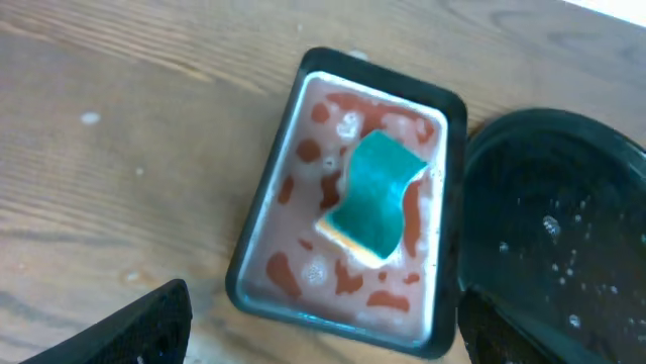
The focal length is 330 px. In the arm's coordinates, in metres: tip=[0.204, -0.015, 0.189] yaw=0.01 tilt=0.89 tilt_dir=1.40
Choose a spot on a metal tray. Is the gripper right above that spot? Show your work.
Metal tray: at (261, 206)
Spot straight below the gripper: (273, 316)
Offset right in the picture ~ -0.016 m
Offset up in the picture ~ 0.091 m
Picture right, in the arm's axes = (cos(yaw), sin(yaw)) = (cos(0.01), sin(0.01)) = (1.000, 0.010)
Picture up, in the arm's axes = (-sin(yaw), cos(yaw)) = (-0.010, 1.000)
Move = offset right * picture right + offset up * picture up = -0.016 * (1.000, 0.010) + 0.091 * (-0.010, 1.000) = (-0.017, 0.091) m
New position = tip + move = (0.204, -0.015) + (-0.017, 0.091) = (0.187, 0.076) m
Length of the move = sqrt((-0.017)**2 + 0.091**2) = 0.093 m
Lined up (within 0.02 m)? 0.093 >= 0.02, so no
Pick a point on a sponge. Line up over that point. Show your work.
Sponge: at (375, 197)
Spot straight below the gripper: (273, 316)
Offset right in the picture ~ 0.084 m
Offset up in the picture ~ 0.100 m
Picture right, in the arm's axes = (cos(yaw), sin(yaw)) = (cos(0.01), sin(0.01)) = (1.000, 0.010)
Picture up, in the arm's axes = (-sin(yaw), cos(yaw)) = (-0.010, 1.000)
Move = offset right * picture right + offset up * picture up = 0.084 * (1.000, 0.010) + 0.100 * (-0.010, 1.000) = (0.083, 0.101) m
New position = tip + move = (0.204, -0.015) + (0.083, 0.101) = (0.287, 0.086) m
Length of the move = sqrt(0.083**2 + 0.101**2) = 0.131 m
Lined up already (within 0.02 m)? 0.131 >= 0.02, so no
